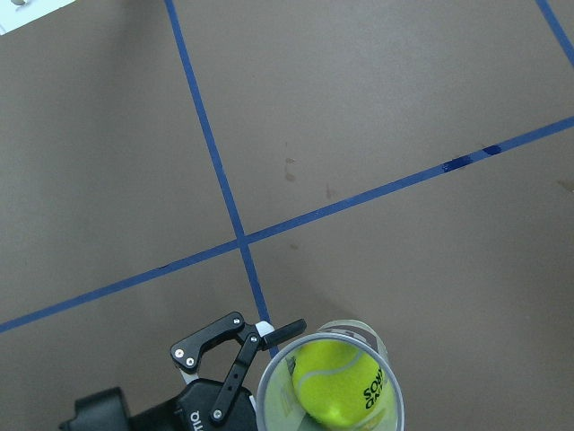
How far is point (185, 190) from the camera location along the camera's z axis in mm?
482

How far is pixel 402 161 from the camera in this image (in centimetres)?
44.1

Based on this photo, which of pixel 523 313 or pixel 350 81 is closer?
pixel 523 313

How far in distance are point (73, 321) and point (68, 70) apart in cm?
32.5

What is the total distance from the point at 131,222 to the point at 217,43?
0.794 feet

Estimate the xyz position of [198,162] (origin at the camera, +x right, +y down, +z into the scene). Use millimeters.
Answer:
(-104, -60, 485)

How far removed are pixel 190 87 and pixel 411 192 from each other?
0.290 metres

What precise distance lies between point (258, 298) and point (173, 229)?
128 mm

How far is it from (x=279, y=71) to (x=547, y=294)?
36.6 centimetres

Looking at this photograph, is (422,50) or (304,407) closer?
(304,407)

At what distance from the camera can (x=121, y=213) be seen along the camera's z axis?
0.492m

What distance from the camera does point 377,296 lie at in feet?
1.373

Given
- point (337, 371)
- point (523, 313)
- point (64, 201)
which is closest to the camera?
point (337, 371)

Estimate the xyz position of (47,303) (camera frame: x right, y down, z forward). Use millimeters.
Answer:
(-282, 106, 487)

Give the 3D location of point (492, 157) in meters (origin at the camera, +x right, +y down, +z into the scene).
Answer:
(0.211, -0.058, 0.424)

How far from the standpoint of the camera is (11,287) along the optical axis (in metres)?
0.501

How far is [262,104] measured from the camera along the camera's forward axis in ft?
1.589

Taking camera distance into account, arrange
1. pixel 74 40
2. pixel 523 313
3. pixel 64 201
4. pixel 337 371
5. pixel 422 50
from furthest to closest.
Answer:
pixel 74 40 → pixel 64 201 → pixel 422 50 → pixel 523 313 → pixel 337 371

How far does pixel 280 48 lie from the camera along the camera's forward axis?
1.620 ft

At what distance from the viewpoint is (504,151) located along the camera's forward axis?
0.423 meters

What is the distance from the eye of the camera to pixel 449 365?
0.394 m

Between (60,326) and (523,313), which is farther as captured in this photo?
(60,326)

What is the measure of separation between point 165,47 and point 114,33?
3.15 inches
